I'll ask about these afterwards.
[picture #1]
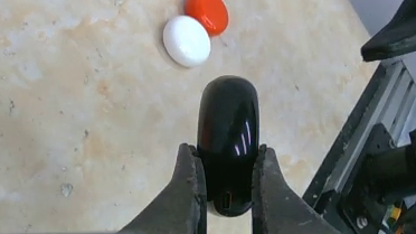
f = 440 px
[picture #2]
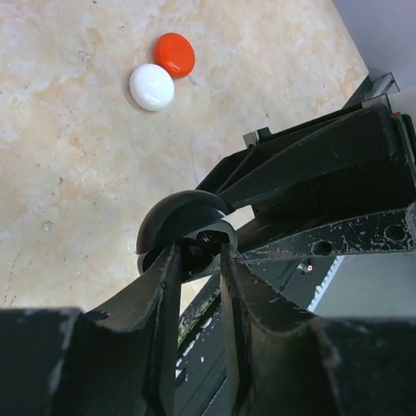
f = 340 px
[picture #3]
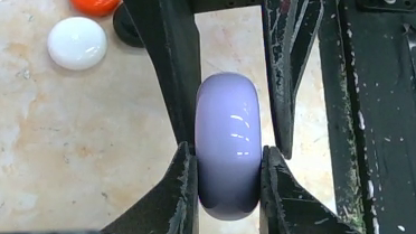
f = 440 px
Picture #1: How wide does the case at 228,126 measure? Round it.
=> Somewhere near 0.02 m.
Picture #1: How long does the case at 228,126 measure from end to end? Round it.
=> It's 0.05 m long.
